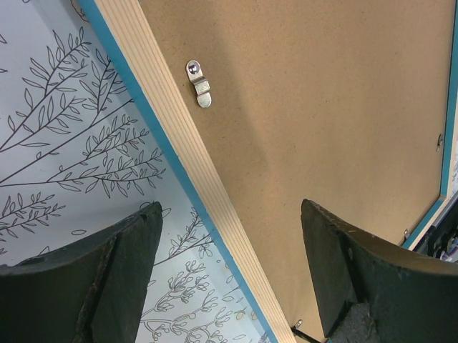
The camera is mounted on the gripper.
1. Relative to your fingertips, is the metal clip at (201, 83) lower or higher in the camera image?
Higher
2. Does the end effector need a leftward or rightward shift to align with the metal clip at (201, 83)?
Left
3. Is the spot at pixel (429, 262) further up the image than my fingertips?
No
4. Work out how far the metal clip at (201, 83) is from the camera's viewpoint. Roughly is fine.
13 cm
